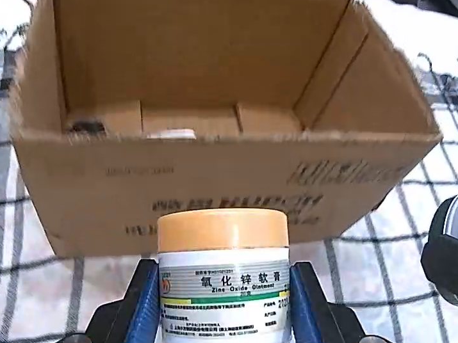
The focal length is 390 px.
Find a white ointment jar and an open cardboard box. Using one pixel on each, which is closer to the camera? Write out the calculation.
White ointment jar: at (223, 283), depth ~ 10.3 cm
Open cardboard box: at (223, 174), depth ~ 19.6 cm
Depths: 10.3 < 19.6
Closer: white ointment jar
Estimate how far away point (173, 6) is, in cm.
26.6
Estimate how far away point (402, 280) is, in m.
0.322
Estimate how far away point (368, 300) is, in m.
0.305
